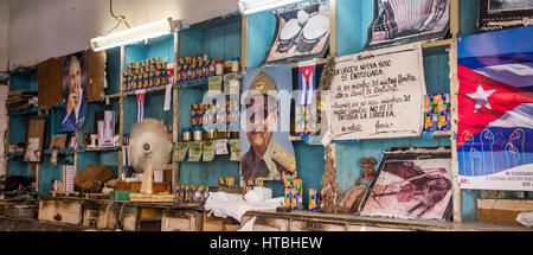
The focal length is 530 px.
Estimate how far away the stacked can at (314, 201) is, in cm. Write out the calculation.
Opposite edges: (314, 188), (314, 211)
Physical span ~ 19.2 cm
Span in the image = 211 - 188 = 23 px
Distance from the camera = focal length * physical span / span in the image = 530 * 19.2 / 23 = 442.4 cm
